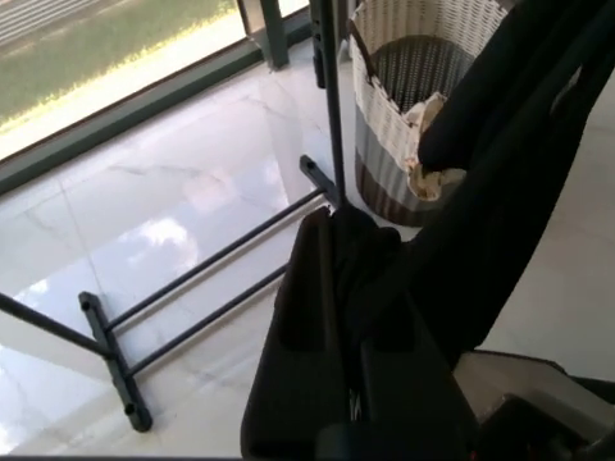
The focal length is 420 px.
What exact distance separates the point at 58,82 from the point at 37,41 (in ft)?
0.446

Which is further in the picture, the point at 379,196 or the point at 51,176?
the point at 51,176

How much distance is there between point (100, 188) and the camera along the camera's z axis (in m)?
1.318

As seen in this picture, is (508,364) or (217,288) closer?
(508,364)

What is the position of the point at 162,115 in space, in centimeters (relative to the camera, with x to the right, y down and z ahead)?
(-51.5, -40.3, 145.5)

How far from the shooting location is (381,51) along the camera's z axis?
106.5 cm

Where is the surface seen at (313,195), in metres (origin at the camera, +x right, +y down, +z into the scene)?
(0.013, -0.100, 1.200)

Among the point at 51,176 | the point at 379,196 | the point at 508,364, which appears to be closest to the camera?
the point at 508,364

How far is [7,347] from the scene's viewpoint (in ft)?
3.528

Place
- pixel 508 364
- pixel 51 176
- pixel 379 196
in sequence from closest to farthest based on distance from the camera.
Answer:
pixel 508 364, pixel 379 196, pixel 51 176

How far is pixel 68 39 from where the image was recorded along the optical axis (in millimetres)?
1207

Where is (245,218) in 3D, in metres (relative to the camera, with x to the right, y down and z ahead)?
(-0.184, -0.035, 1.213)

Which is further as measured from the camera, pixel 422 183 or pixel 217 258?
pixel 217 258

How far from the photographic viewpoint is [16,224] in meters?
1.277

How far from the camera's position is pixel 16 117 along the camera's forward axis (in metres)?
1.275

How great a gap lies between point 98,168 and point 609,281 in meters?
1.504

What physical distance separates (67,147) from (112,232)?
0.375 metres

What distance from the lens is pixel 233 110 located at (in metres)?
1.438

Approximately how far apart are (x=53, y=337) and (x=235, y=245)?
0.535m

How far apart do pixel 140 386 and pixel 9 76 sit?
3.169 feet

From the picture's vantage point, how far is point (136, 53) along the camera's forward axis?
1.354 metres

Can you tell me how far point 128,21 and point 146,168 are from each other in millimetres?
453

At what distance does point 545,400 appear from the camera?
68.3cm
